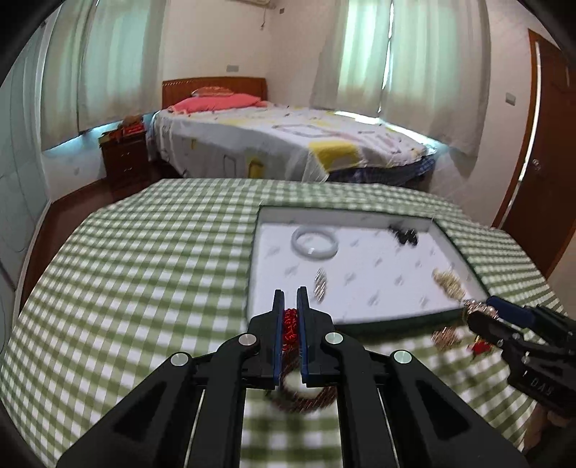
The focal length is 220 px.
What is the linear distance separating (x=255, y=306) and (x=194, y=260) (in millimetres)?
113

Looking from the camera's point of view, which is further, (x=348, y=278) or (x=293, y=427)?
(x=348, y=278)

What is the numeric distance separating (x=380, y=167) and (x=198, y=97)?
1.894m

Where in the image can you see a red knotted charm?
(289, 326)

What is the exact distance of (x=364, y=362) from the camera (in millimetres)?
62

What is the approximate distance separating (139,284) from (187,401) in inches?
9.61

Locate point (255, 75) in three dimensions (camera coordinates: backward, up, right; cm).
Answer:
(-222.6, 213.7, -45.9)

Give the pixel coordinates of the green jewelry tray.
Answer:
[256,253]

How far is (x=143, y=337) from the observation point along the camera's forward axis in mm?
178

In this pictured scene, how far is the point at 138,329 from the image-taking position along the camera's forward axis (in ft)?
0.603

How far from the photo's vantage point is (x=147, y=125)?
162.2 centimetres

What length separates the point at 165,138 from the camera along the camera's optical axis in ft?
4.639

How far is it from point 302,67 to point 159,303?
104.14 inches

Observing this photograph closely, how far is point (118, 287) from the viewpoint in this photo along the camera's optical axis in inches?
8.69

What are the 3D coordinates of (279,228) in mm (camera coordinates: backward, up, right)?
(-351, 21, -18)

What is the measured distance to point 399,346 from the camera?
199mm

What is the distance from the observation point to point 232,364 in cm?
6.2

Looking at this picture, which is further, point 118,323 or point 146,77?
point 146,77

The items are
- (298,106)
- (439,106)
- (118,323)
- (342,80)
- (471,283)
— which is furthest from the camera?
(298,106)
